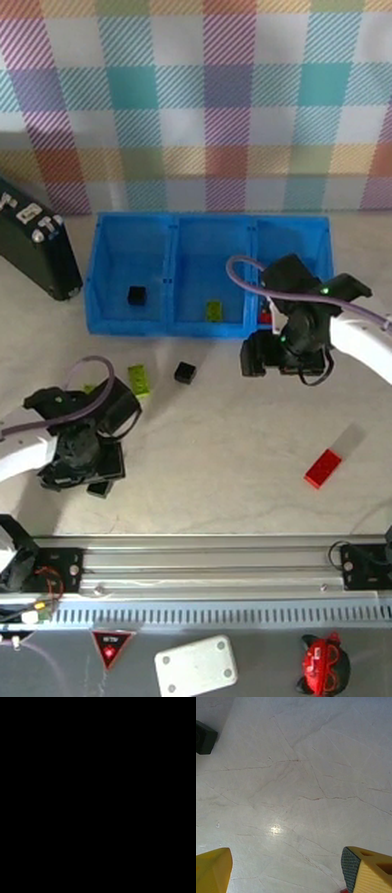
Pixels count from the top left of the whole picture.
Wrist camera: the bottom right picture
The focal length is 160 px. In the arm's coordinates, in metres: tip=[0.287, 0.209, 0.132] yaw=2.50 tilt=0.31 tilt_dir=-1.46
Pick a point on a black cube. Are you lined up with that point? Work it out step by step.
Black cube: at (198, 736)
Spot straight below the gripper: (306, 801)
Error right in the image ~ -0.127 m
Error up in the image ~ 0.082 m
Image right, in the arm's axes = (cos(yaw), sin(yaw)) = (cos(2.50), sin(2.50)) = (-0.801, 0.598)
Image up, in the arm's axes = (-sin(yaw), cos(yaw)) = (-0.598, -0.801)
Move = error right * image right + error up * image up = -0.127 * (-0.801, 0.598) + 0.082 * (-0.598, -0.801) = (0.053, -0.142) m
Goal = tip + move = (0.287, 0.209) + (0.053, -0.142) = (0.340, 0.067) m
Length of the move = sqrt(0.053**2 + (-0.142)**2) = 0.152 m
Lined up (within 0.02 m)? 0.152 >= 0.02, so no
